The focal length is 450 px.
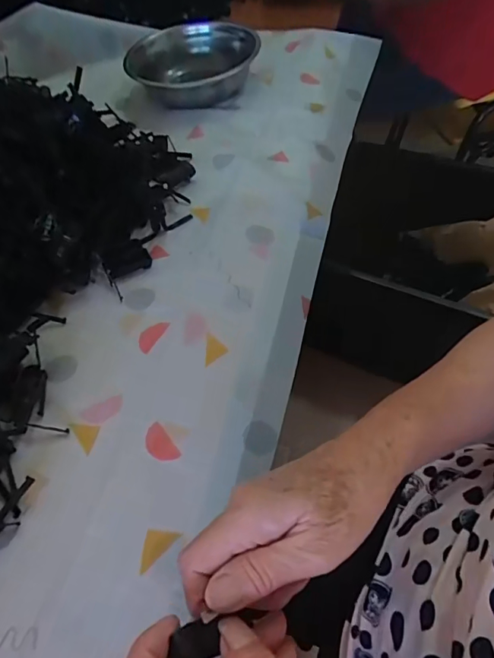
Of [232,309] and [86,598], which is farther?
[232,309]

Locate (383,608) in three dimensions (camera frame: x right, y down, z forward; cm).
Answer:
(9.9, 20.3, 32.5)

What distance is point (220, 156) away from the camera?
0.581 metres

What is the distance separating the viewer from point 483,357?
1.009 ft

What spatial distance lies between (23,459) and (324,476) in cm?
27.2

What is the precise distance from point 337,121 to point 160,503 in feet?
1.851

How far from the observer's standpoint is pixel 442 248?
102.5cm

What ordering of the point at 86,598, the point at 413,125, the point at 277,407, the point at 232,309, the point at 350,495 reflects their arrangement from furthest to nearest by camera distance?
1. the point at 413,125
2. the point at 232,309
3. the point at 277,407
4. the point at 86,598
5. the point at 350,495

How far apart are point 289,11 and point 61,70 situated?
489 mm

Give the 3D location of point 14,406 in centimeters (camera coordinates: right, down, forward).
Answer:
(-20.2, 6.8, 39.0)

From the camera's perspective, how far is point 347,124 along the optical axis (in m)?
0.654

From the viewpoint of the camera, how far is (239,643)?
21.2 centimetres

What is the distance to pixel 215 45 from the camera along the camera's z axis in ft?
2.370

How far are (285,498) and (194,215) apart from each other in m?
0.389

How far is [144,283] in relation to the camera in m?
0.485

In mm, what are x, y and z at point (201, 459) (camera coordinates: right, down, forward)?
(-37, 105, 363)

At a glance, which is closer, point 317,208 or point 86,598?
point 86,598

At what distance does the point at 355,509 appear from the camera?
0.230 m

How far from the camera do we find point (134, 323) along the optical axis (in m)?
0.455

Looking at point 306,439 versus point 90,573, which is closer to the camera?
point 90,573

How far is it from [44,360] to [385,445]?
33.2 centimetres

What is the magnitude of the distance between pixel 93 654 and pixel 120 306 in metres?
0.294

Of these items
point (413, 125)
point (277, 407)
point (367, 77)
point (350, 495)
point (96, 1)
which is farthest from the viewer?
point (413, 125)
